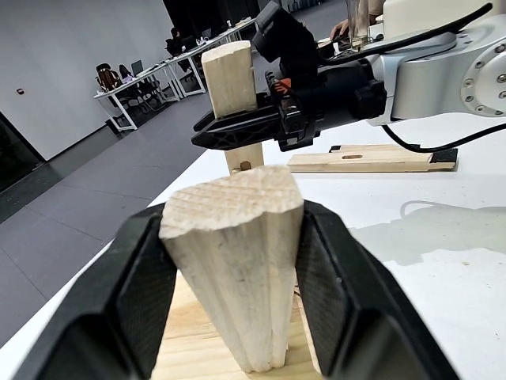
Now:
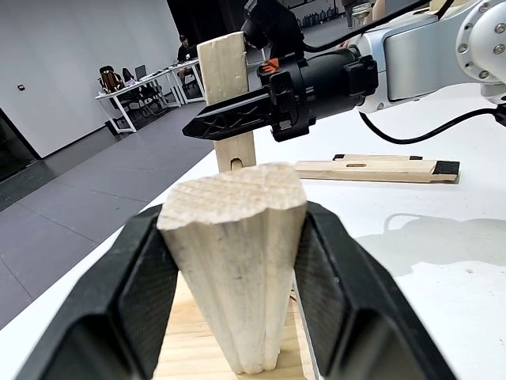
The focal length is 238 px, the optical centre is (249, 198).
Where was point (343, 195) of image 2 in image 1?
[340, 189]
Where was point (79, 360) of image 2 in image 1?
on the gripper
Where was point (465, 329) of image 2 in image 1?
[460, 324]
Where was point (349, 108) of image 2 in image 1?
moved
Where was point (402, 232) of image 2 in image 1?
[398, 225]
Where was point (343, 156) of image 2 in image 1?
[339, 147]
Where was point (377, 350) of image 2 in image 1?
on the gripper
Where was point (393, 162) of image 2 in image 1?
[389, 152]
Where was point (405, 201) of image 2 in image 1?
[402, 192]
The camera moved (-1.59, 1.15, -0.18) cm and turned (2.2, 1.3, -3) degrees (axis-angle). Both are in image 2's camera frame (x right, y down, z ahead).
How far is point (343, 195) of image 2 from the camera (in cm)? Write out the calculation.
In image 1: (340, 189)
Lens distortion: small
Corrected for the turn = (340, 189) rotated by (-2.2, -1.3, 3) degrees = (334, 203)
Parallax in x = 334 - 343 = -9 px, too small to triangulate
Depth ≈ 38.6 cm
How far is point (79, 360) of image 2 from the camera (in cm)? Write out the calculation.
In image 1: it moves with the camera, so can't triangulate
Depth ≈ 5.1 cm
